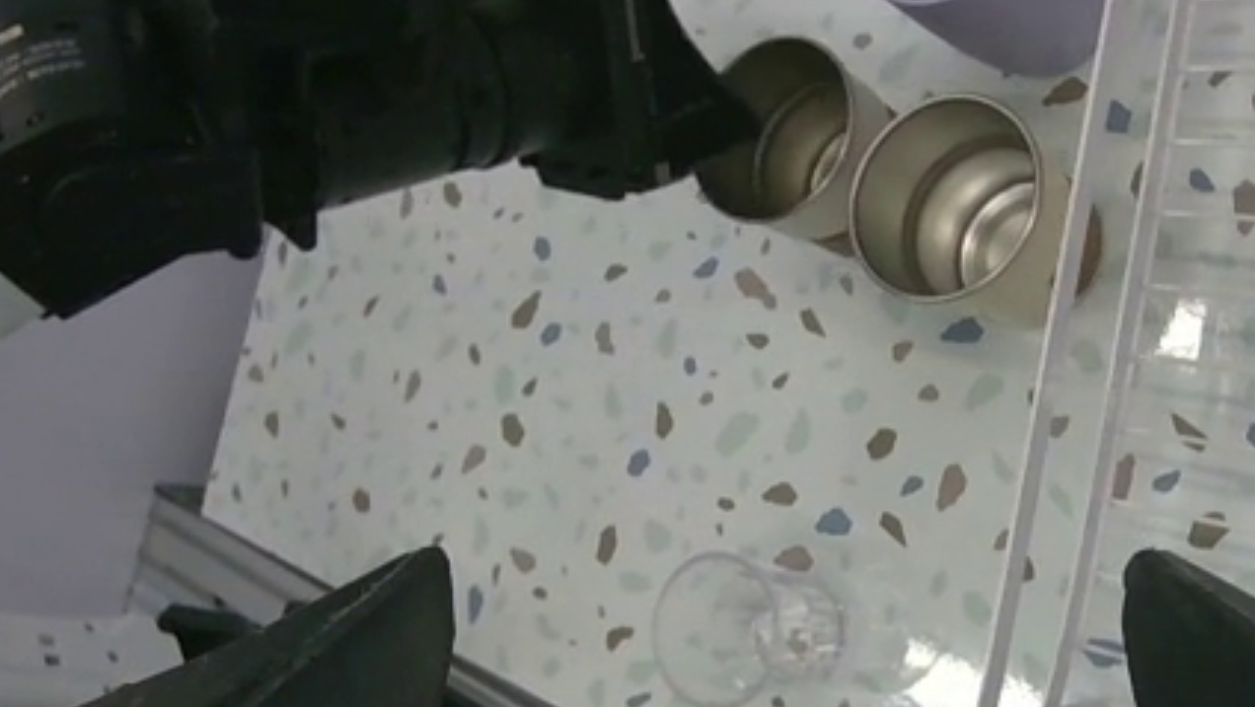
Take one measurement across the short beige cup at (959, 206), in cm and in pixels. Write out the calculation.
Actual size ≈ 8.2 cm
Edges: (937, 303), (985, 102)
Apparent size = sqrt((985 - 937)^2 + (303 - 102)^2) = 207 px
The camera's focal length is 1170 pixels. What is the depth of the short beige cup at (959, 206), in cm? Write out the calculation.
Depth = focal length * actual size / apparent size = 1170 * 8.2 / 207 = 46.3 cm
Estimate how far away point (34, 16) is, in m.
0.310
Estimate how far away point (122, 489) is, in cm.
81.7
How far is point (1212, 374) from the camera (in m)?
0.440
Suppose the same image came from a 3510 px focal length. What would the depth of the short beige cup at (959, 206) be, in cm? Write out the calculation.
Depth = focal length * actual size / apparent size = 3510 * 8.2 / 207 = 139.0 cm
